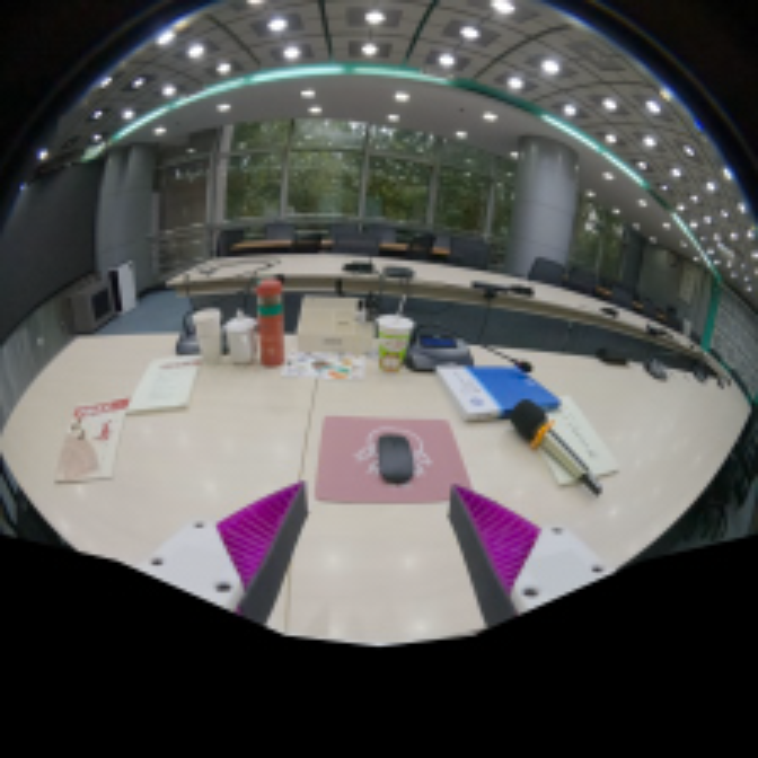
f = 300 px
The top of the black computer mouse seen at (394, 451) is 16 millimetres above the tabletop.
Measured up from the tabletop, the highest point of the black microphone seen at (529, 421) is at 69 millimetres.
